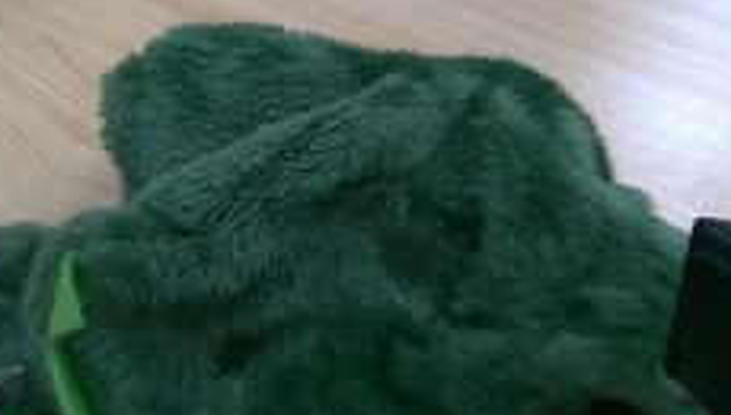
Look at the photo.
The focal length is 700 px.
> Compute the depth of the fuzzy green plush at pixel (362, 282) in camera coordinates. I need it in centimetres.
approximately 14 centimetres
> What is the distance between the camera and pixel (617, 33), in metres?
approximately 0.29 metres
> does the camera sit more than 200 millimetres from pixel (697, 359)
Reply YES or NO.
NO
